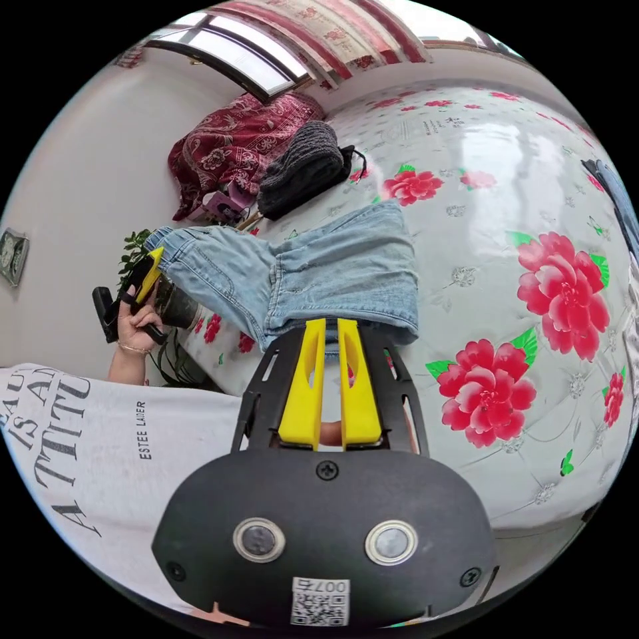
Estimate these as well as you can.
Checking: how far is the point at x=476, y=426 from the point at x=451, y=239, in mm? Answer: I get 292 mm.
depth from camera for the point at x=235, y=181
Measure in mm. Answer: The depth is 770 mm.
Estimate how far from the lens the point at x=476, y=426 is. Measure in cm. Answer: About 16.6 cm.
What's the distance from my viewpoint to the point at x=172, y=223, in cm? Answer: 91.2 cm, roughly.
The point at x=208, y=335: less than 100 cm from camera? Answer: Yes
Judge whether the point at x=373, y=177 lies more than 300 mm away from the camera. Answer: Yes
